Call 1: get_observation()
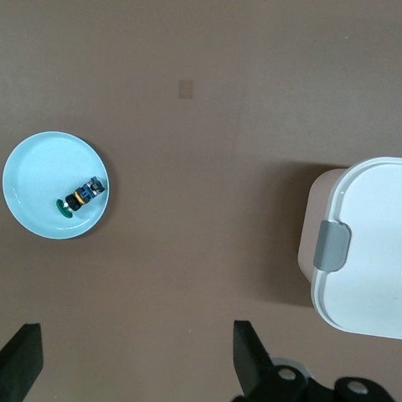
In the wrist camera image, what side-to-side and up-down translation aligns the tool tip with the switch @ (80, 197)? Move 12.2 centimetres left and 4.0 centimetres up.
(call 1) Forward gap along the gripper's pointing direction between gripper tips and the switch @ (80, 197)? Estimated 37.4 centimetres.
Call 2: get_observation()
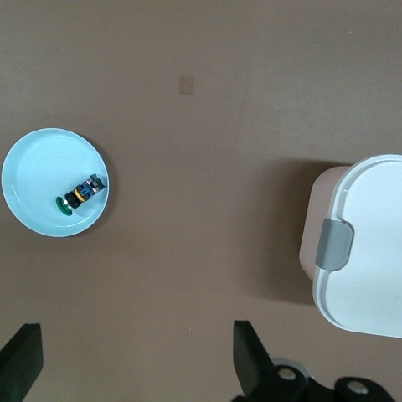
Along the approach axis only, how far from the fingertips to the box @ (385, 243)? About 23.6 centimetres, forward only.
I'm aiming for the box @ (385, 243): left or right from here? Right, as far as I can tell.
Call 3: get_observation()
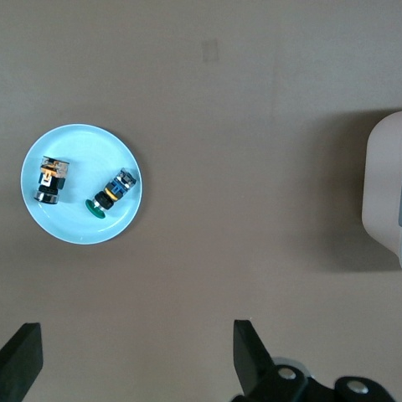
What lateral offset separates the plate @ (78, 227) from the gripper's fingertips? Close to 12.2 centimetres left.
